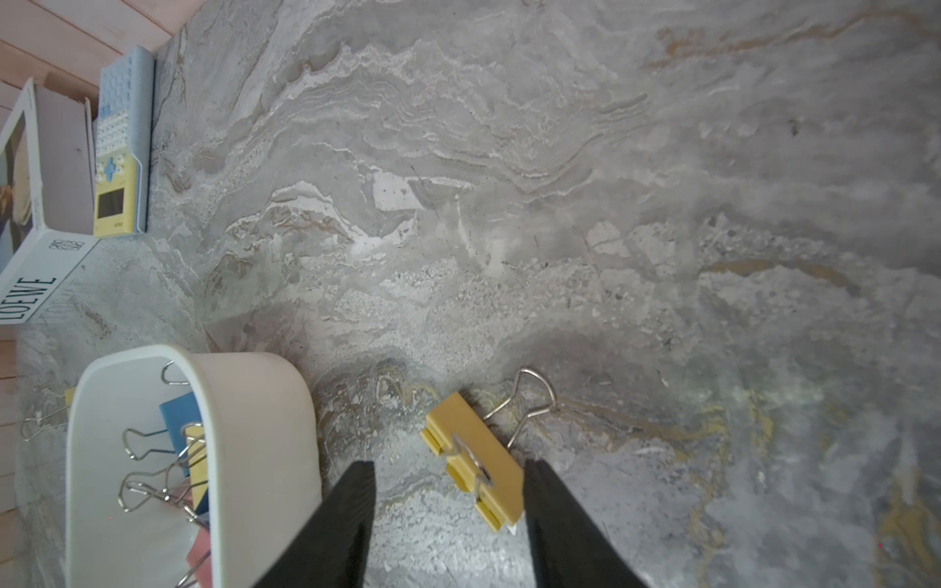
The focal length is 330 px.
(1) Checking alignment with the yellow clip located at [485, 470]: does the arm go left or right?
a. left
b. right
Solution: b
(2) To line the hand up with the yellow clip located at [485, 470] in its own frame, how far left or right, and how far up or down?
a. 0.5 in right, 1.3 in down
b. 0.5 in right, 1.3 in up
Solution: a
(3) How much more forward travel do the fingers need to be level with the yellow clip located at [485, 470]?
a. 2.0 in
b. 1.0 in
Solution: b
